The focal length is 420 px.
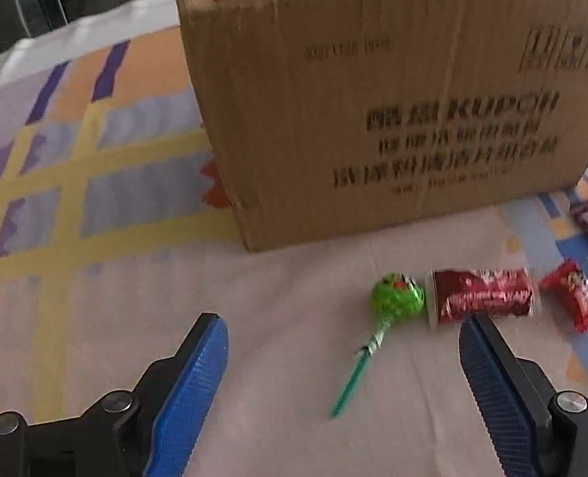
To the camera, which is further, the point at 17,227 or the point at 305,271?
the point at 17,227

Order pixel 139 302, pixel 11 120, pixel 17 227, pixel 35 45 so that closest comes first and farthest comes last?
pixel 139 302 < pixel 17 227 < pixel 11 120 < pixel 35 45

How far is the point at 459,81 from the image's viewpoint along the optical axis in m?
0.155

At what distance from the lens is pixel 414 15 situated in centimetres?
12.8

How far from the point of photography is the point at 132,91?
36.9cm

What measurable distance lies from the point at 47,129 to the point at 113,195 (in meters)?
0.153

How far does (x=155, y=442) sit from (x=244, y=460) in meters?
0.122

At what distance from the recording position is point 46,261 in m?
0.256

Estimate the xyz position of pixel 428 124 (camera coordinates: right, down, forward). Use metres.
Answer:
(0.060, -0.051, 0.174)

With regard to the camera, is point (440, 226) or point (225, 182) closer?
point (225, 182)

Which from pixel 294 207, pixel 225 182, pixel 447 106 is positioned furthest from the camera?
pixel 294 207

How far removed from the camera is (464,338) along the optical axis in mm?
109

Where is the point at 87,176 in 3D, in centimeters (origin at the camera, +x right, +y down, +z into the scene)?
(-16.6, -4.6, 30.1)

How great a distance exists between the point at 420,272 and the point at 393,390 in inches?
2.70

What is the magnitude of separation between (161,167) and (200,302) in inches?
4.74

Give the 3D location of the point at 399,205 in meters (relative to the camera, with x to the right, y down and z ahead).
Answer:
(0.057, -0.018, 0.222)

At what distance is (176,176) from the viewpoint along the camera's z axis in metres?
0.288

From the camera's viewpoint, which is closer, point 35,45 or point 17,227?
point 17,227

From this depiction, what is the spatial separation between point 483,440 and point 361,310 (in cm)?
9.2

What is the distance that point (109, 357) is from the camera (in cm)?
21.2

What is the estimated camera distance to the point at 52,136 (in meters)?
0.344

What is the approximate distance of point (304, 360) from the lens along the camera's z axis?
20.1 cm
